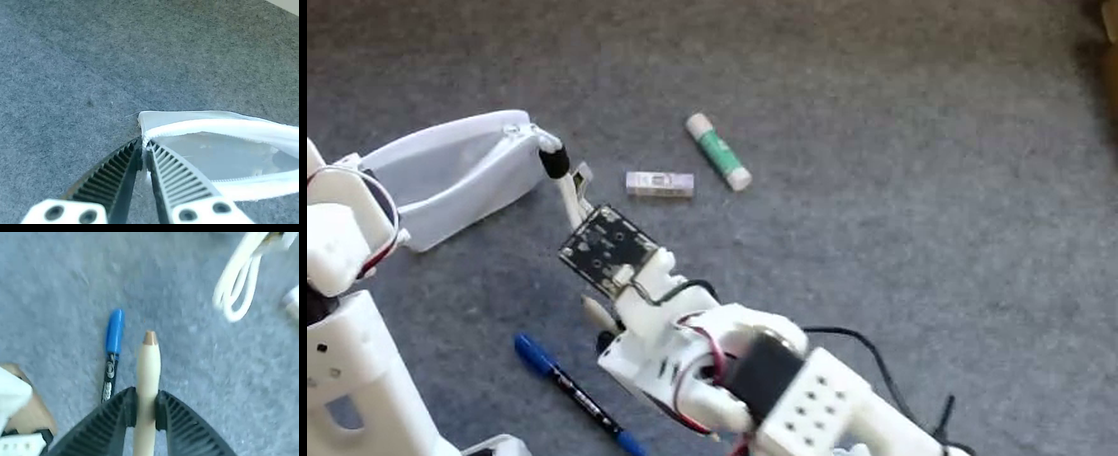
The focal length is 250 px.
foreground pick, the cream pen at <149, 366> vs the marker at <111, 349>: the cream pen
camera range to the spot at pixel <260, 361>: 22.2 cm
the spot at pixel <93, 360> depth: 22.9 cm
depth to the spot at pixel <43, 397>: 22.3 cm
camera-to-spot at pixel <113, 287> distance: 24.4 cm
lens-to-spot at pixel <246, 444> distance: 20.6 cm
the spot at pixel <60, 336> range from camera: 23.5 cm
